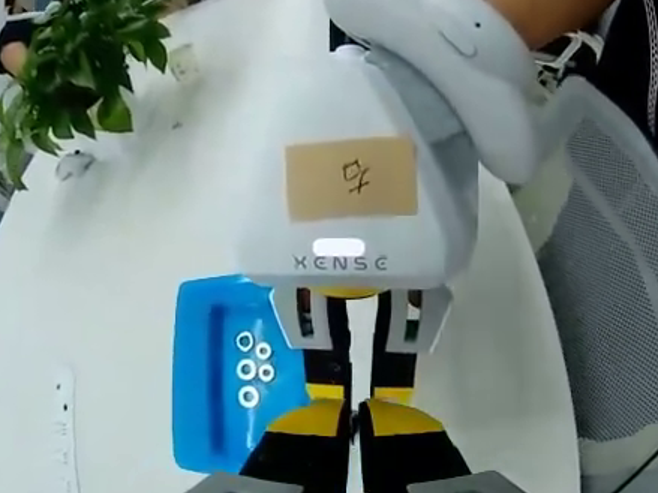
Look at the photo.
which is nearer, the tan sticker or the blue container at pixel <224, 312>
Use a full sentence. The tan sticker and the blue container at pixel <224, 312> differ in depth, and the closer of them is the tan sticker.
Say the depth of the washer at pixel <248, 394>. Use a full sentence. In this image, the depth of the washer at pixel <248, 394> is roughly 25.8 centimetres.
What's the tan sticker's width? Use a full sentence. Edge to edge, the tan sticker spans 1.5 centimetres.
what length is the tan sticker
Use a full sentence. The true length of the tan sticker, not its pixel size, is 2.5 centimetres.
